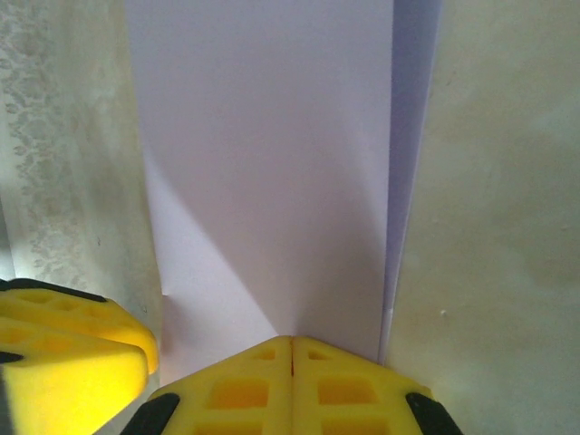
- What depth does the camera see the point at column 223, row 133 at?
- 0.10m
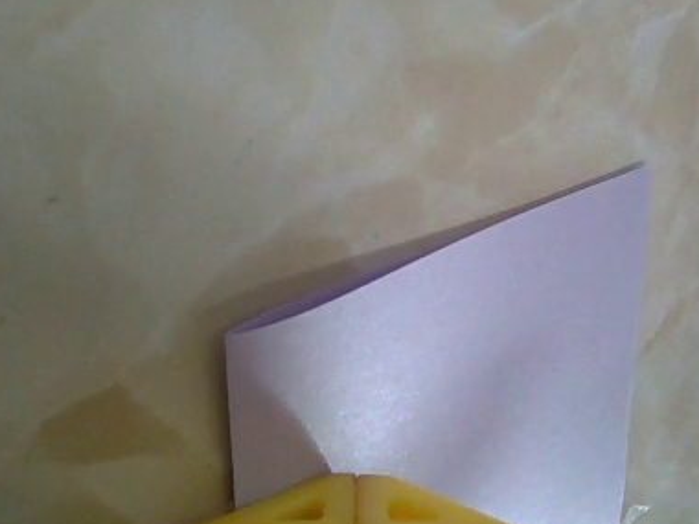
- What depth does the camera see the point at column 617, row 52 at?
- 0.12m
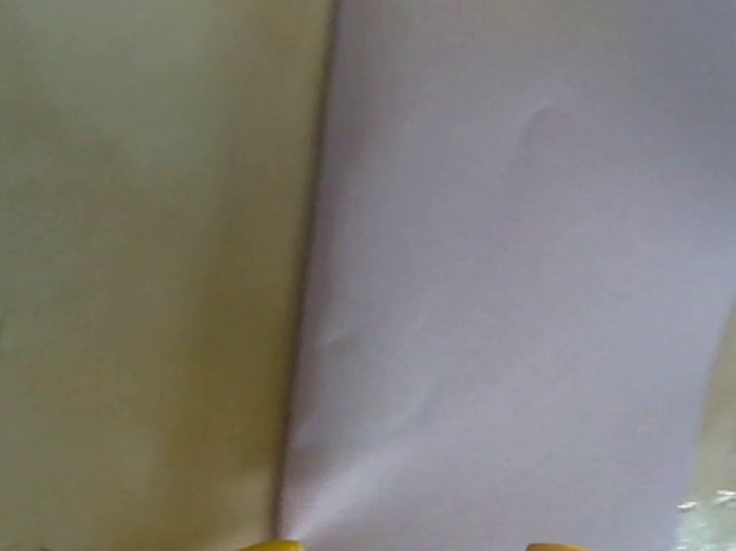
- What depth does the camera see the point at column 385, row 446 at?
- 0.11m
